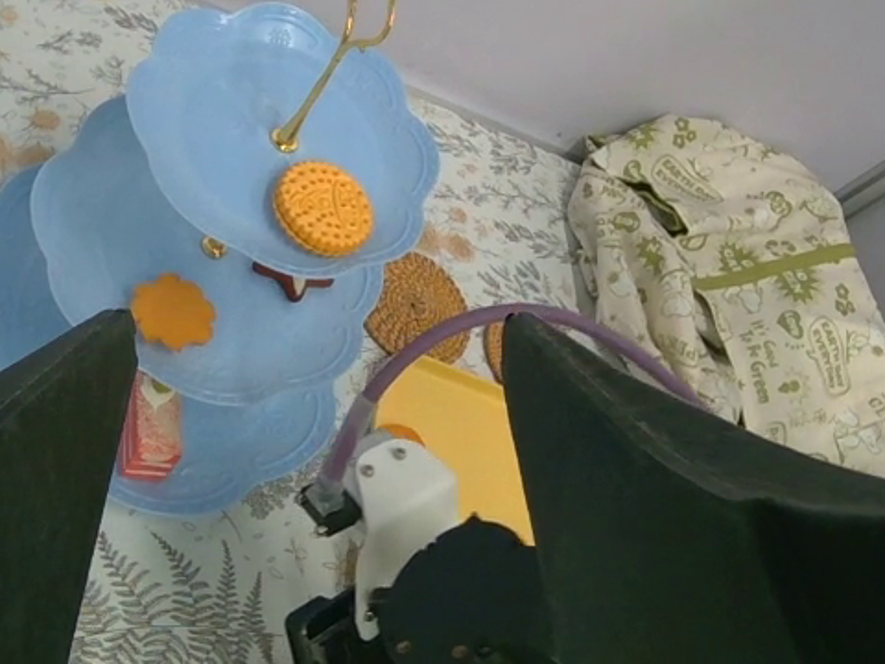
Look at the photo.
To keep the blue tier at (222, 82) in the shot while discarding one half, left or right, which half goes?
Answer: Right
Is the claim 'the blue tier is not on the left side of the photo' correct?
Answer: No
